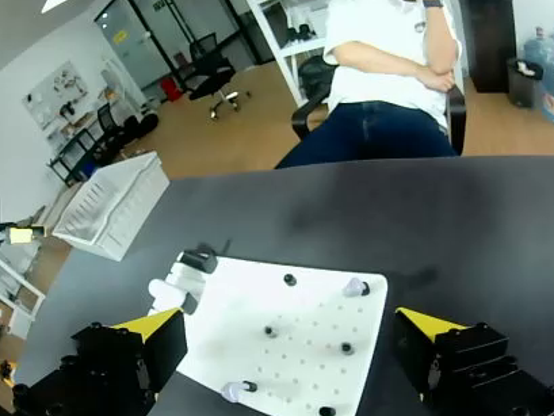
Please report the distance between the lens and pixel (543,250). In meters, please. 0.19
Camera-to-pixel (83,136) range, in meters? 3.56
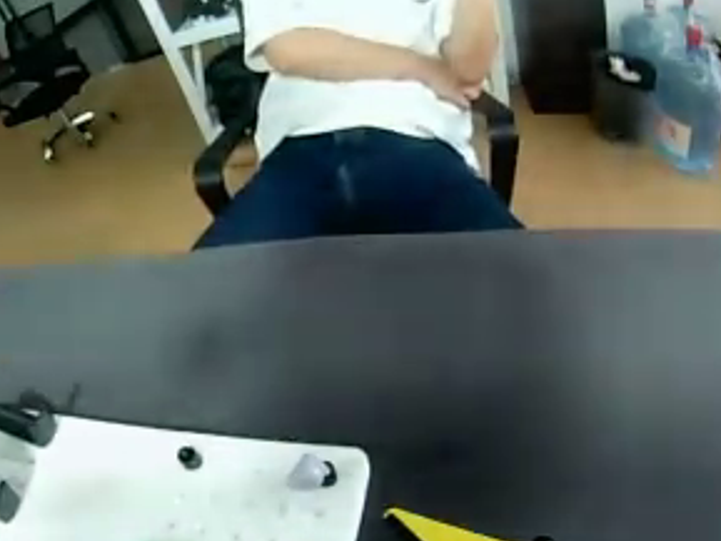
Please report the distance between the lens and pixel (3,133). In meters, please. 3.37
Camera-to-pixel (88,193) range, in meters? 2.22
